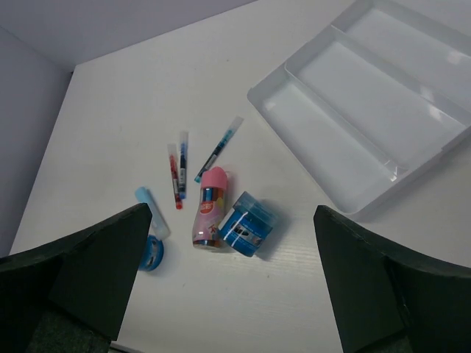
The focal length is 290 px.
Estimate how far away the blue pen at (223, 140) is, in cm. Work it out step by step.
True size ≈ 14.0 cm
Edges: (196, 181), (240, 117)
Size in the image = √((240 - 196)² + (181 - 117)²) = 78 px
Distance = focal length · true size / size in the image = 290 · 14.0 / 78 = 52.1 cm
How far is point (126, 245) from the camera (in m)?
0.12
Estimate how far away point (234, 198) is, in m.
0.48
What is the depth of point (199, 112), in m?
0.58
